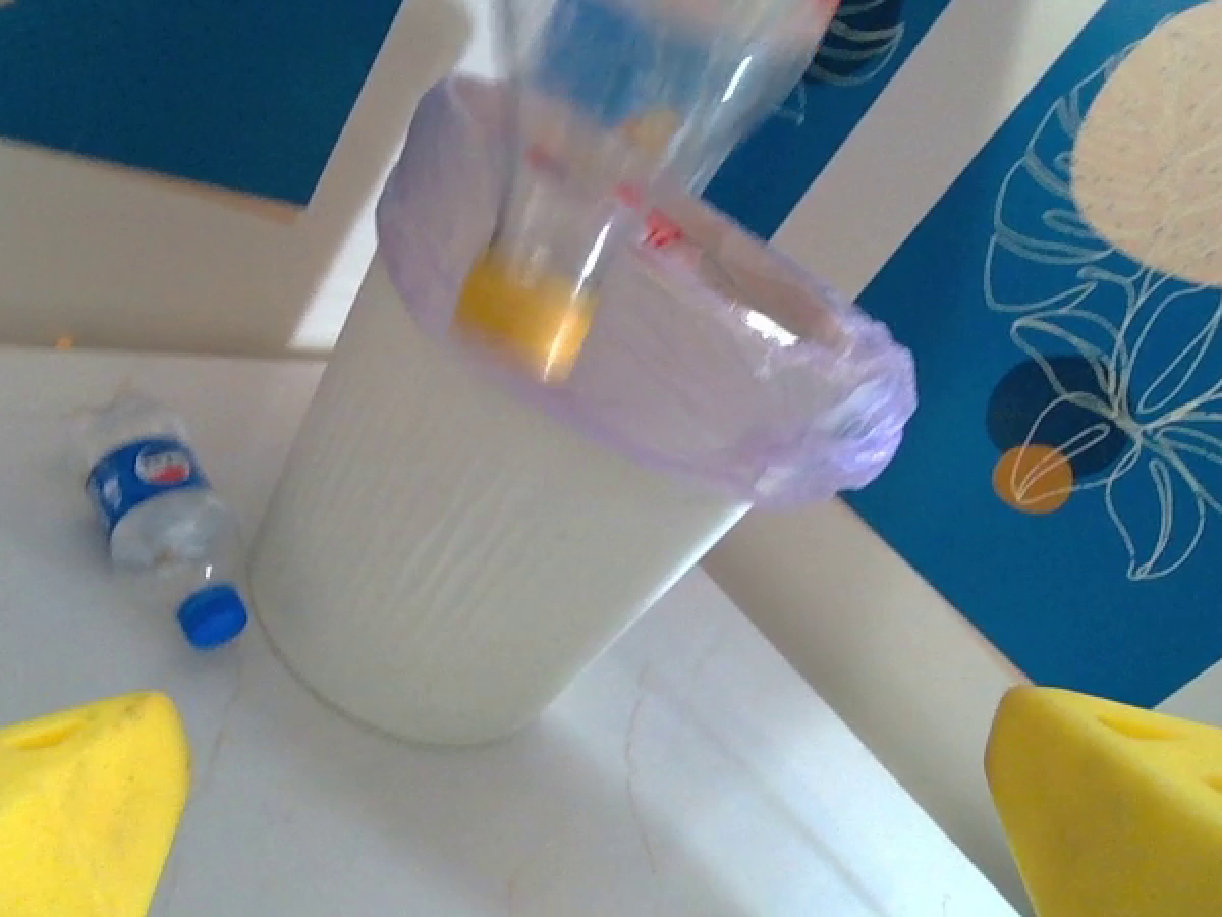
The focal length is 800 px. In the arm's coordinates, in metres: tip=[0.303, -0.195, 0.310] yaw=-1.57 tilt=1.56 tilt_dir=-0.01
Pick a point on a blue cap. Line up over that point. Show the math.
Blue cap: at (214, 618)
Where the gripper would land: below the image
Offset right in the image ≈ -0.059 m
Offset up in the image ≈ 0.236 m
Image right, in the arm's axes = (cos(yaw), sin(yaw)) = (cos(-1.57), sin(-1.57)) = (0.001, -1.000)
Image up, in the arm's axes = (-sin(yaw), cos(yaw)) = (1.000, 0.001)
Move = offset right · image right + offset up · image up = -0.059 · (0.001, -1.000) + 0.236 · (1.000, 0.001) = (0.236, 0.059) m
New position = tip + move = (0.303, -0.195) + (0.236, 0.059) = (0.539, -0.136) m
Length of the move = √(0.236² + 0.059²) = 0.243 m
Lined up already (within 0.02 m)? 0.243 ≥ 0.02, so no
